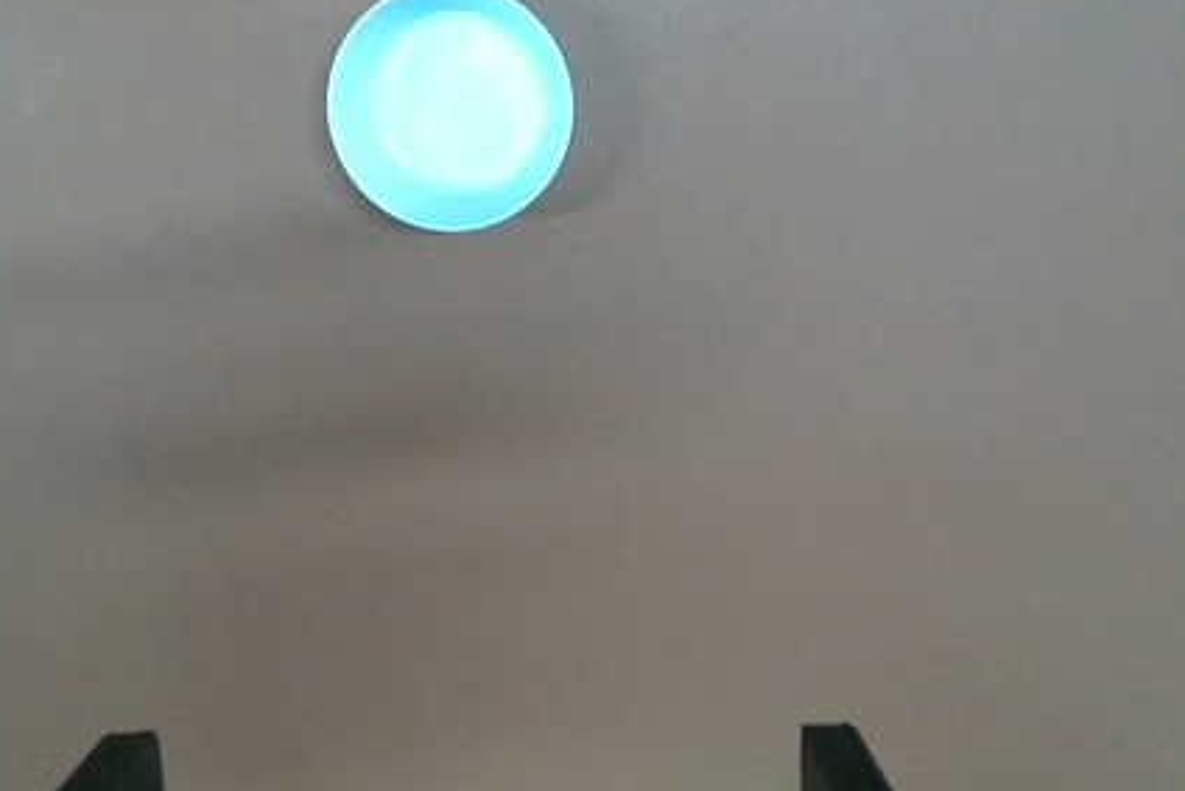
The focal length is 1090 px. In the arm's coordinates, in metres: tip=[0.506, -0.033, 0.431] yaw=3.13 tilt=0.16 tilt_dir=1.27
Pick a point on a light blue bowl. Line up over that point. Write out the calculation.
Light blue bowl: at (451, 88)
Spot straight below the gripper: (563, 246)
Gap right in the picture ≈ -0.057 m
Gap up in the picture ≈ 0.083 m
Picture right, in the arm's axes = (cos(yaw), sin(yaw)) = (cos(3.13), sin(3.13)) = (-1.000, 0.012)
Picture up, in the arm's axes = (-sin(yaw), cos(yaw)) = (-0.012, -1.000)
Move = gap right * picture right + gap up * picture up = -0.057 * (-1.000, 0.012) + 0.083 * (-0.012, -1.000) = (0.056, -0.084) m
New position = tip + move = (0.506, -0.033) + (0.056, -0.084) = (0.562, -0.117) m
Distance to move = sqrt(0.056^2 + (-0.084)^2) = 0.101 m
Lined up to begin with (within 0.02 m)? 0.101 >= 0.02, so no
